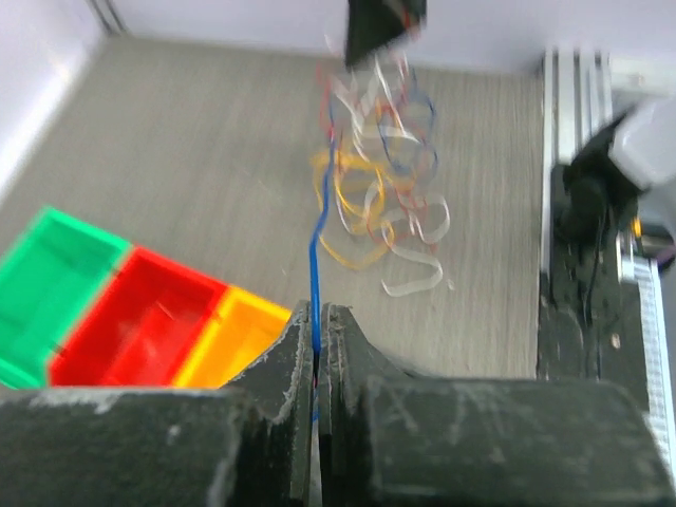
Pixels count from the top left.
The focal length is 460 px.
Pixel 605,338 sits 19.0 in from the camera.
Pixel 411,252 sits 21.5 in from the camera.
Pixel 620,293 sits 19.8 in from the camera.
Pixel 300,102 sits 26.3 in from the camera.
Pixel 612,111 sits 24.7 in from the camera.
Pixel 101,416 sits 1.3 in from the camera.
